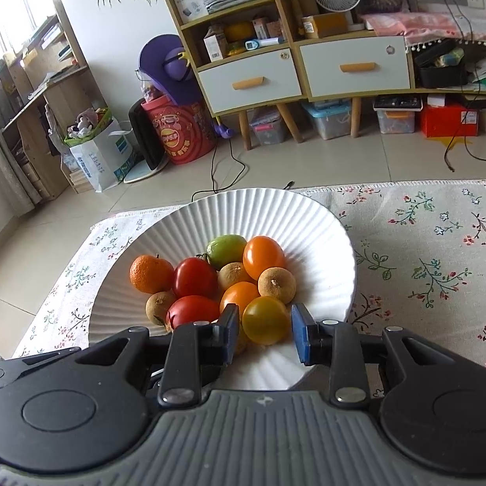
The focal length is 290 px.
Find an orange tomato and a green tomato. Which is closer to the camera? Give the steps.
Orange tomato: pixel (262, 252), depth ≈ 20.4 cm
Green tomato: pixel (225, 249), depth ≈ 22.8 cm
Depths: 20.4 < 22.8
Answer: orange tomato
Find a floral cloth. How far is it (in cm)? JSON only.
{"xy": [472, 265], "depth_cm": 18.8}
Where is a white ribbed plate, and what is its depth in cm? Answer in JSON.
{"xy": [312, 238], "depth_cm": 21.3}
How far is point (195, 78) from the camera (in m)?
1.051
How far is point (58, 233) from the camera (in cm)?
128.4
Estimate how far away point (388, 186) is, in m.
0.272
